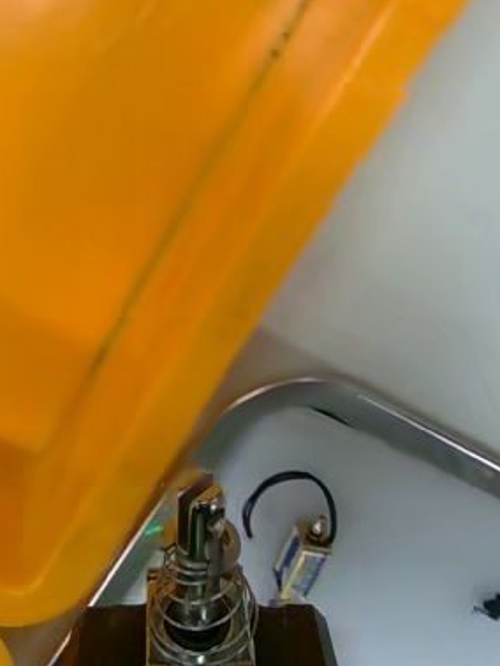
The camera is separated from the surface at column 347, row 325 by 26.7 cm.
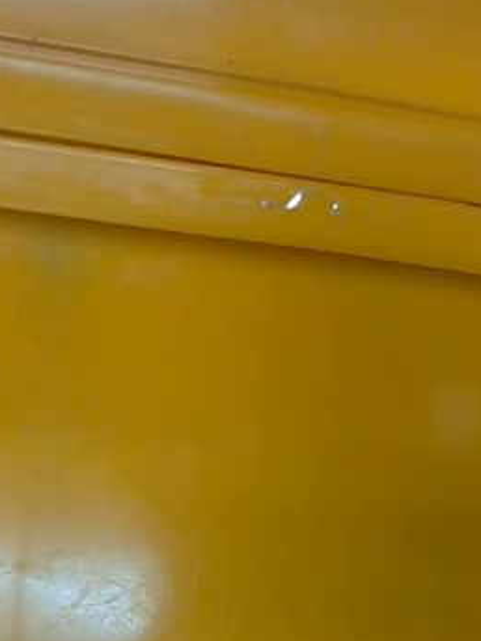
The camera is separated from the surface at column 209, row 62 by 21.9 cm.
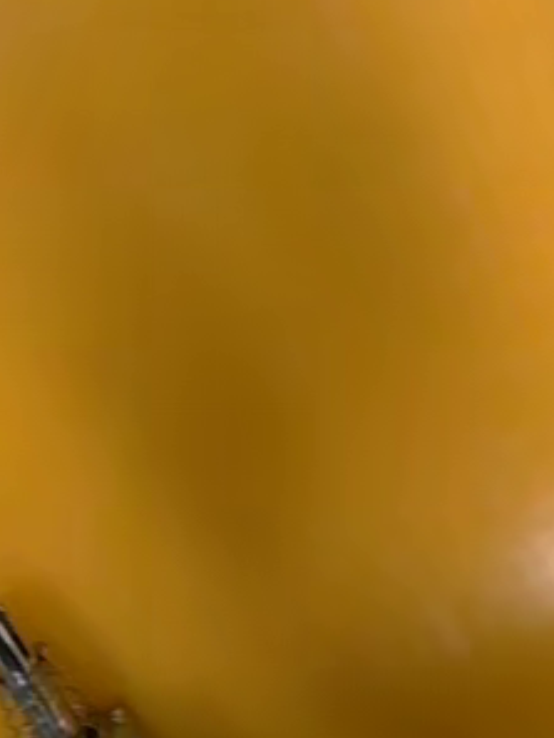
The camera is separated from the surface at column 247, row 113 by 10.2 cm.
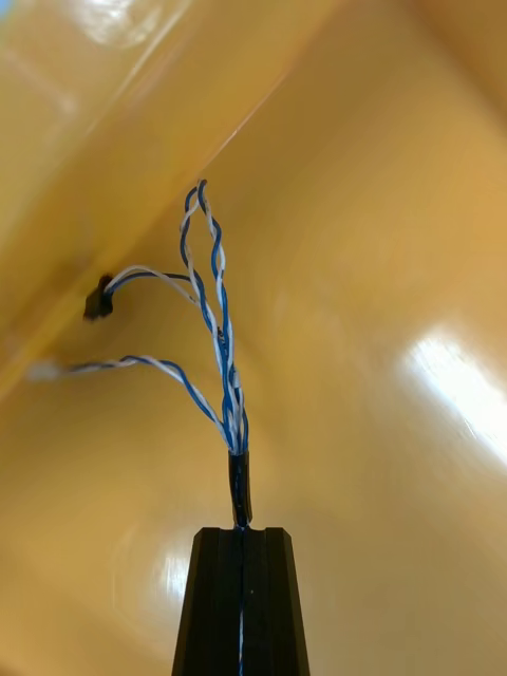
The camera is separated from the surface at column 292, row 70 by 11.0 cm.
